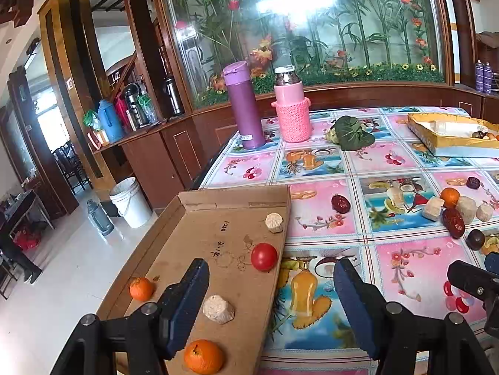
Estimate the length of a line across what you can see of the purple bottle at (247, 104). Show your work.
Actual span ≈ 6.0 cm
Edge pixels: (232, 109), (256, 102)
Span in the image = sqrt((256 - 232)^2 + (109 - 102)^2) = 25 px
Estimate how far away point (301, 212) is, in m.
0.34
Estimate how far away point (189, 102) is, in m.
1.40
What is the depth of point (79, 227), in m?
2.05
